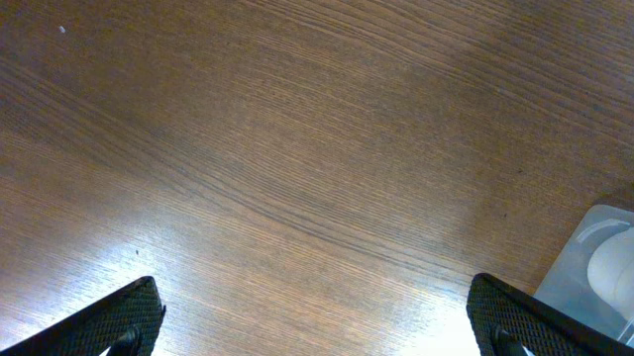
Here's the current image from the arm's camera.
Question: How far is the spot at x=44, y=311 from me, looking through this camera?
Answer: around 32.5 cm

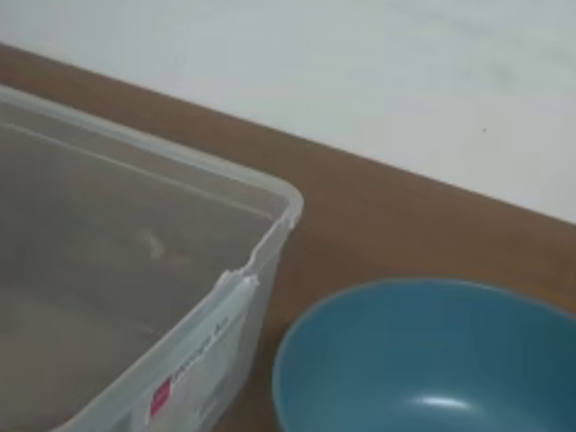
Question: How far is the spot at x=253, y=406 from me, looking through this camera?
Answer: around 36.5 cm

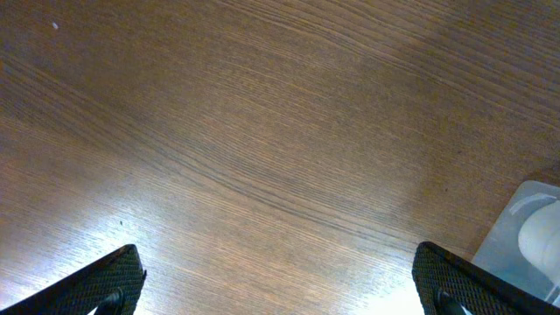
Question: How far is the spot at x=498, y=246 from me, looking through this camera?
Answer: around 27.3 cm

